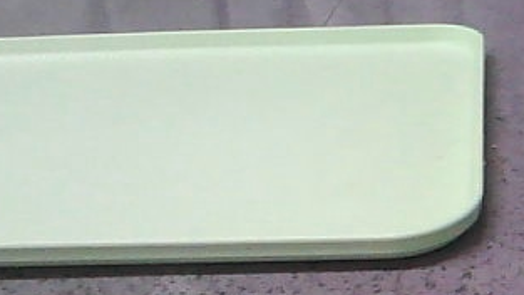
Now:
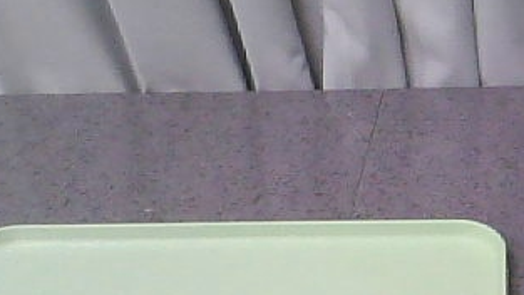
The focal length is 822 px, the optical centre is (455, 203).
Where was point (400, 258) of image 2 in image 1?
[368, 58]
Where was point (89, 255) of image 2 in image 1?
[23, 65]
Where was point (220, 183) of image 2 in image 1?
[176, 26]
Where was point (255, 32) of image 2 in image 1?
out of view
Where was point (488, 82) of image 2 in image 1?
out of view
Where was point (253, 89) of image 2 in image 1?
out of view
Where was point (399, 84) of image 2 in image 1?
out of view
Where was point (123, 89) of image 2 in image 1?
out of view
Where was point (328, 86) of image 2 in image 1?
out of view
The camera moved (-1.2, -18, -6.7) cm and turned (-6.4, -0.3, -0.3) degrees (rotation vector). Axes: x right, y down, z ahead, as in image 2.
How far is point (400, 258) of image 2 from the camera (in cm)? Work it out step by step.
Same point in image 1: (368, 58)
Lens distortion: small
Without the rotation = (368, 58) rotated by (6.4, 0.3, 0.3) degrees = (371, -39)
Disparity in y = -39 − 258 = -297 px
Pixels from centre = -39 − 203 = -242 px
Depth = (focal length × move down − pixels from centre × move ahead) ÷ disparity = (822 × (-18) − (-242) × (-6.7)) ÷ (-297) = (-14796 − 1621.4) ÷ (-297) = -16417.4 ÷ (-297) = 55.3 cm
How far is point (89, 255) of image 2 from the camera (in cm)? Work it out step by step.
Same point in image 1: (23, 65)
Lens distortion: too large to triangulate
Depth by eye ≈ 57.3 cm
